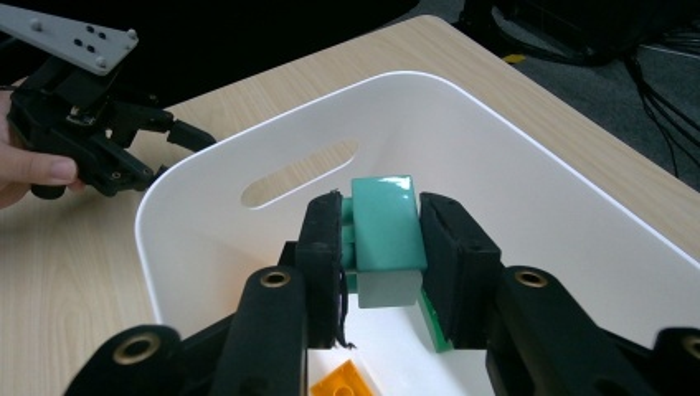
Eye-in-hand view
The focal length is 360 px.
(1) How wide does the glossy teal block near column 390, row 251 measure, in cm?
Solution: About 1.8 cm across.
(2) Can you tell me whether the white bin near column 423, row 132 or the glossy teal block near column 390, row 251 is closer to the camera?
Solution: The glossy teal block, it seems.
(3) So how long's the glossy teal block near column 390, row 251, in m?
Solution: Probably 0.040 m.
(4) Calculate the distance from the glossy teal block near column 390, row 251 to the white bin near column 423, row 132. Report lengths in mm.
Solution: Around 156 mm, point to point.
